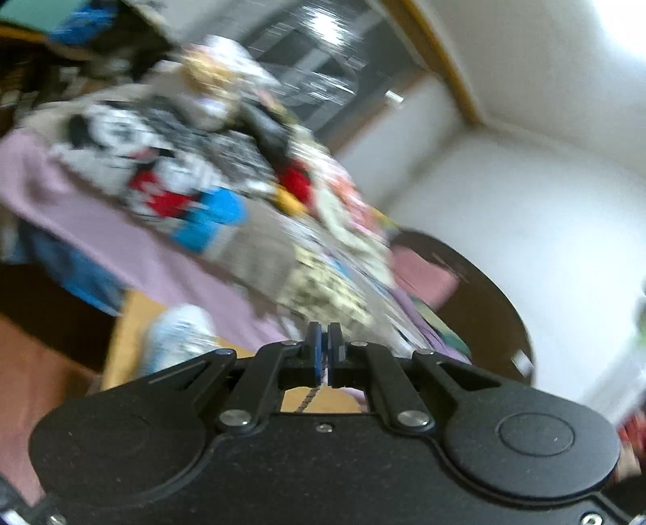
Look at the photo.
> Distance of point (328, 276) from camera < 0.3 m?
No
> depth from camera for point (422, 223)
2.55 m
> Point (351, 211) vs point (125, 149): how much deeper into the scene is the first?
1.34 m
